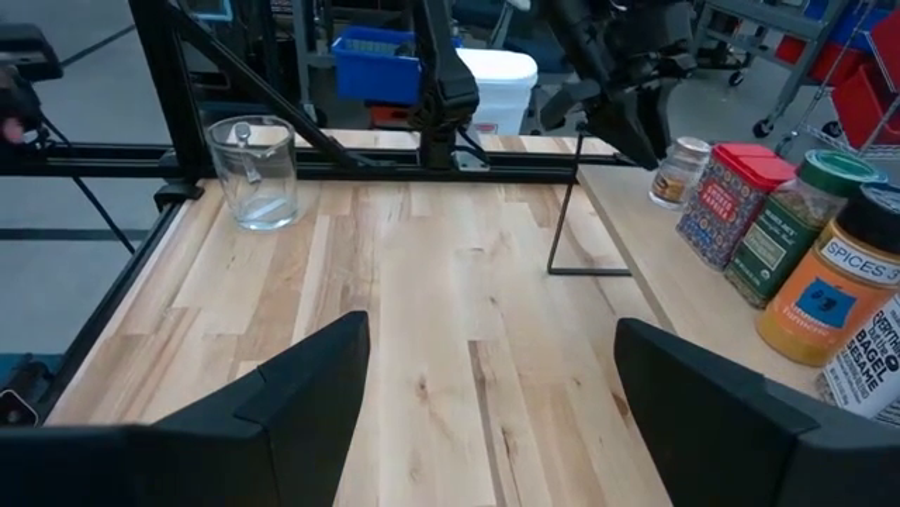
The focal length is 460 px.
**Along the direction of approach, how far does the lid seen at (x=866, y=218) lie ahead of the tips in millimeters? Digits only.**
139

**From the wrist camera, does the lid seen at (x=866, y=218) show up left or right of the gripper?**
right

